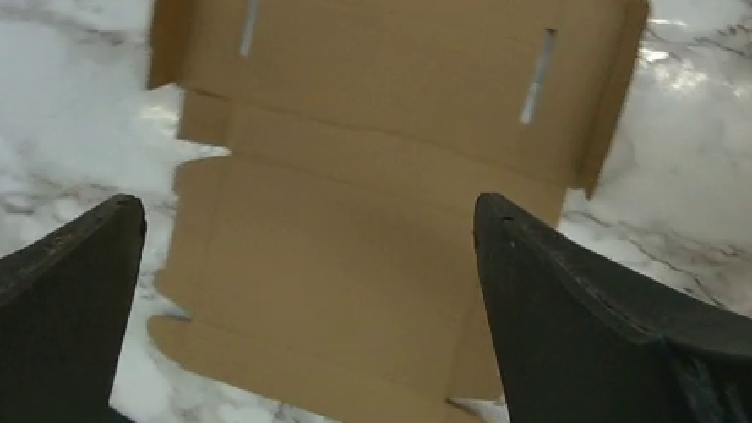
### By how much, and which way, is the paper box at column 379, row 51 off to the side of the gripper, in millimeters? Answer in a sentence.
Taken left-right from the claw, the paper box at column 379, row 51 is located 27mm to the right.

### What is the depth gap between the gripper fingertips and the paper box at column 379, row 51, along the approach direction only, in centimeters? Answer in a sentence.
Counting only the direction the gripper points, the paper box at column 379, row 51 is ahead of the jaw tips by 12.6cm.

